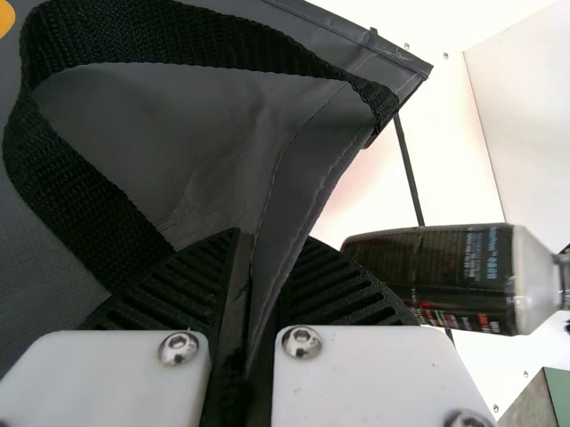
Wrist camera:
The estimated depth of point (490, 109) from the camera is 73.5 centimetres.
